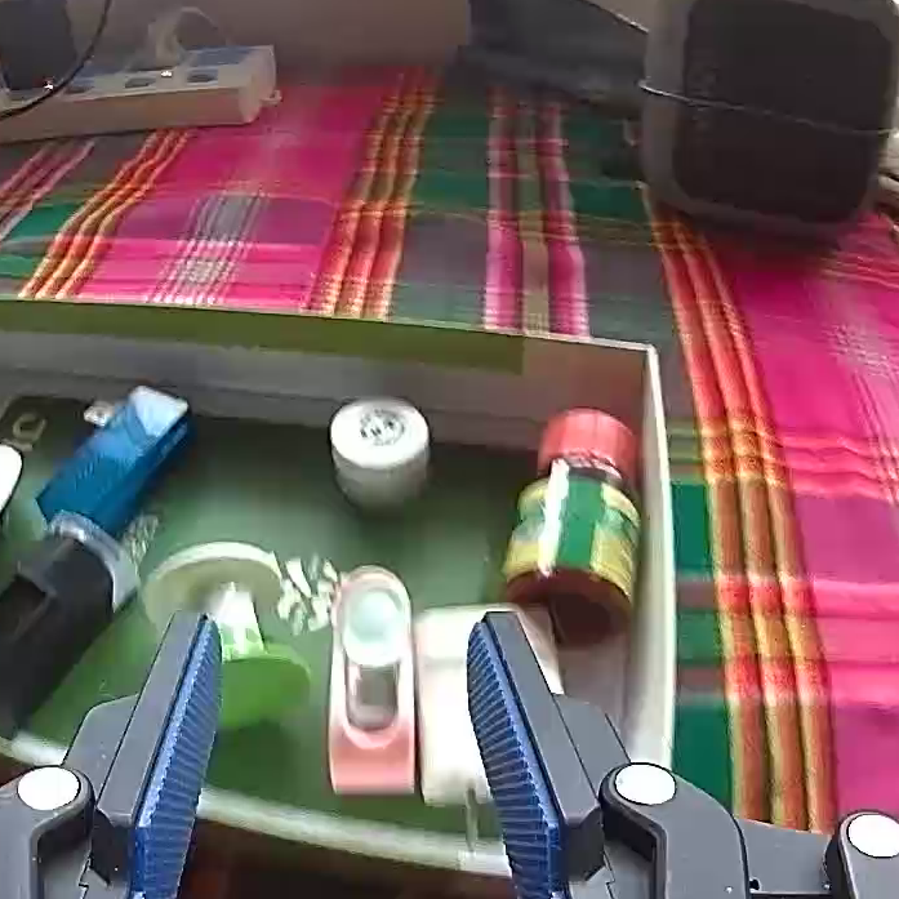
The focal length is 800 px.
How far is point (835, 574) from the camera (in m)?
0.198
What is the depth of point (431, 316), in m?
0.292
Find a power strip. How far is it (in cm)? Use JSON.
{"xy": [216, 85], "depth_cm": 41.9}
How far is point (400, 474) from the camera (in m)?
0.215
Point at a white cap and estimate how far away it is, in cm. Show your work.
Location: (374, 435)
Edge pixels: (379, 399), (379, 507)
Span in the image = 507 − 399 = 108 px
Actual span ≈ 3.1 cm
Depth = focal length × actual span ÷ span in the image = 800 × 3.1 ÷ 108 = 23.0 cm
